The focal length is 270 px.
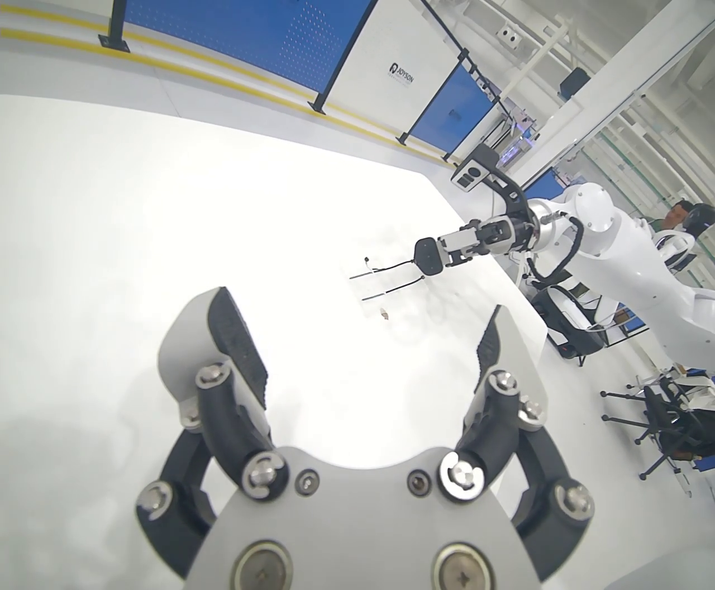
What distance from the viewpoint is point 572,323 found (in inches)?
85.22

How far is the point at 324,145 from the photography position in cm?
200.9

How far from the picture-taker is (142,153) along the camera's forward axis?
0.262m

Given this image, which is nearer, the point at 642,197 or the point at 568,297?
the point at 568,297

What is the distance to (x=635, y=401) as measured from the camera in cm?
270.1

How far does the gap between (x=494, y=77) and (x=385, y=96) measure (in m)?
3.074

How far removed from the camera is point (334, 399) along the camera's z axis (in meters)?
0.237

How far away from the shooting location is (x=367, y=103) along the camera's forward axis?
2565 millimetres

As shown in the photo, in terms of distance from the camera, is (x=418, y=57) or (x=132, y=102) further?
(x=418, y=57)

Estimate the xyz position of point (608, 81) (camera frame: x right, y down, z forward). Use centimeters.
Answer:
(301.5, -263.6, 293.2)

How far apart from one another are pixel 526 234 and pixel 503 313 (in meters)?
0.305

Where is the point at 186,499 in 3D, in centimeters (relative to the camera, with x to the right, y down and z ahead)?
(-4.6, 5.3, 6.5)

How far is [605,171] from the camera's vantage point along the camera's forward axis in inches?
169.83

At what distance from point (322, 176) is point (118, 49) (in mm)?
1753

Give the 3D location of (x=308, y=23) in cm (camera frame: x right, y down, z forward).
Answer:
(-38.1, -183.4, 169.8)

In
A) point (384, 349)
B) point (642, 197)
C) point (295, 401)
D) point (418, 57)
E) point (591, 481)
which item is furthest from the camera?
point (642, 197)

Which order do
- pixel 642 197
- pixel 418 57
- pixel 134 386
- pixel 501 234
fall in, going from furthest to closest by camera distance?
pixel 642 197 → pixel 418 57 → pixel 501 234 → pixel 134 386

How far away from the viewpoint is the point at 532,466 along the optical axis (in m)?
0.072

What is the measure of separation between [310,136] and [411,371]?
2.115m

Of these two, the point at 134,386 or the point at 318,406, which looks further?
the point at 318,406

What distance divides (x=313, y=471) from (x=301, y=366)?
7.22 inches

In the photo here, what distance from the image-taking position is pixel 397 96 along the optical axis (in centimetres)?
267.2

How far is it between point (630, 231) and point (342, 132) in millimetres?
2507
